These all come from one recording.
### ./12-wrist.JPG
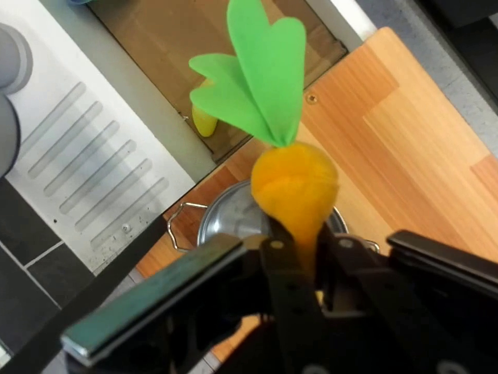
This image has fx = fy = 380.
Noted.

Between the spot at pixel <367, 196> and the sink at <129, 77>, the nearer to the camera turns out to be the spot at pixel <367, 196>.
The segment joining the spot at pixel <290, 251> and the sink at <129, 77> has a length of 25.6 centimeters.
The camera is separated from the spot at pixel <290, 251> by 12.4 centimeters.
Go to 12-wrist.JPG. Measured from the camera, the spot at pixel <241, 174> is 26.9 centimeters away.
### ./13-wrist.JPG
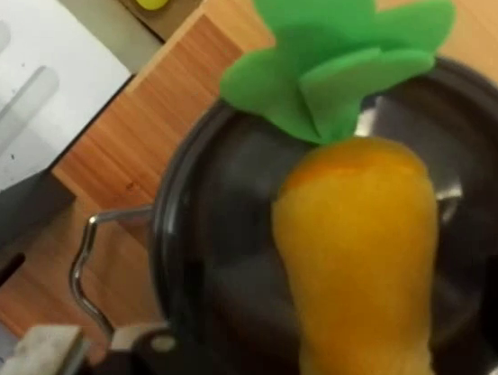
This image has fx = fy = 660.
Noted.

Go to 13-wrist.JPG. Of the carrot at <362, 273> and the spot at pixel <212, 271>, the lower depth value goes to the carrot at <362, 273>.
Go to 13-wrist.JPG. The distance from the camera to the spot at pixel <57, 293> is 19.9 centimeters.
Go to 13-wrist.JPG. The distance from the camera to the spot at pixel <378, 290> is 14.6 centimeters.
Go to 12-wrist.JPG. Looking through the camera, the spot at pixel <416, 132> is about 25.0 centimeters away.
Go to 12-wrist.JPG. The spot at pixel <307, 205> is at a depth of 14.8 centimeters.
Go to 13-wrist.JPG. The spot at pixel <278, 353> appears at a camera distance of 17.8 centimeters.
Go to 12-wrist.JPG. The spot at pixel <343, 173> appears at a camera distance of 26.1 centimeters.
